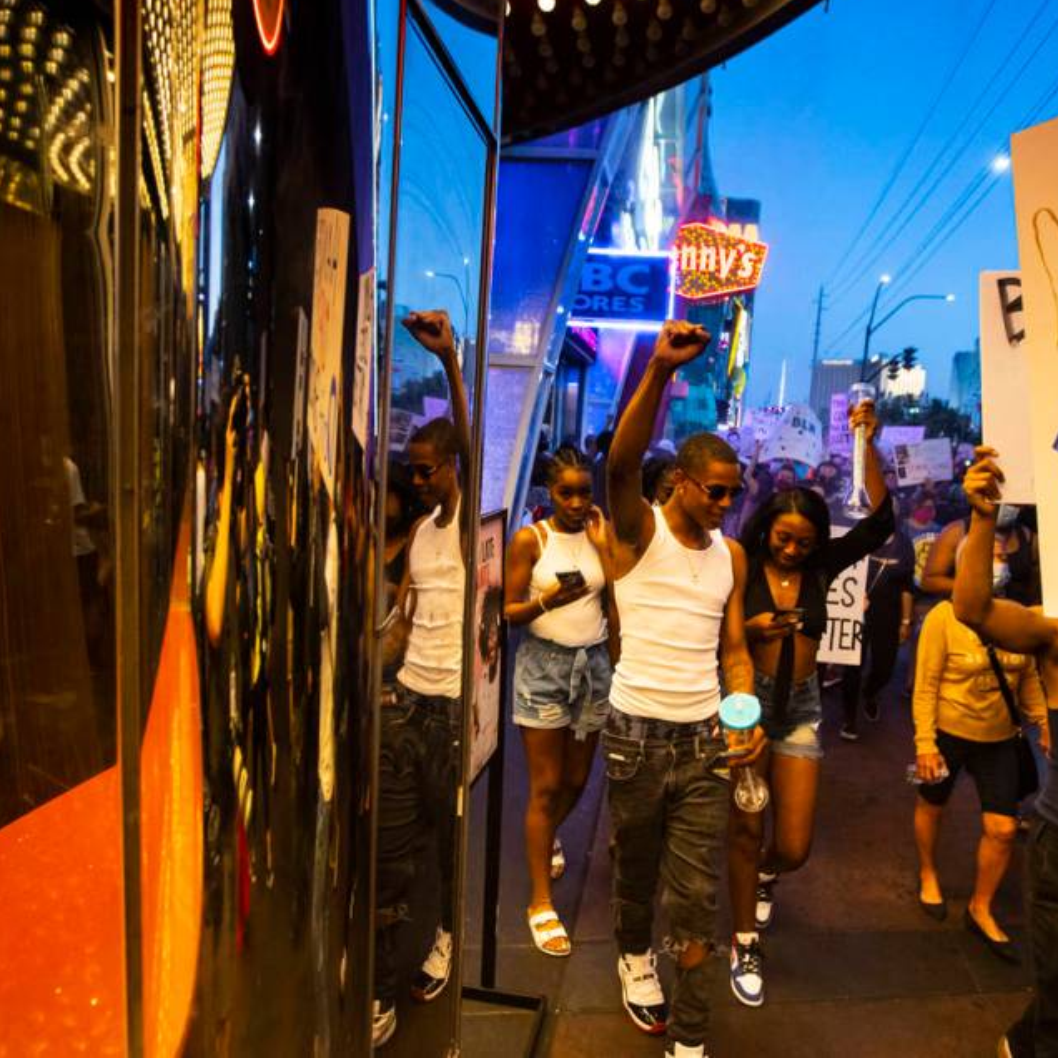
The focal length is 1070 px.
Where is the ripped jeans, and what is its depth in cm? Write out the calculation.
Location: (669, 847)
Opposite edges: (656, 721), (686, 1043)
Apparent size = √((686 - 656)² + (1043 - 721)²) = 323 px
Physical size ≈ 82.3 cm
Depth = focal length · physical size / apparent size = 1070 · 82.3 / 323 = 272.6 cm
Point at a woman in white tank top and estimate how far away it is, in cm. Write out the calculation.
Location: (558, 671)
Opposite edges: (548, 950), (568, 446)
Apparent size = √((568 - 548)² + (950 - 446)²) = 504 px
Physical size ≈ 159.7 cm
Depth = focal length · physical size / apparent size = 1070 · 159.7 / 504 = 339.0 cm
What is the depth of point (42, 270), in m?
1.044
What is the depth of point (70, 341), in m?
1.041
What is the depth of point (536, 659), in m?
3.383
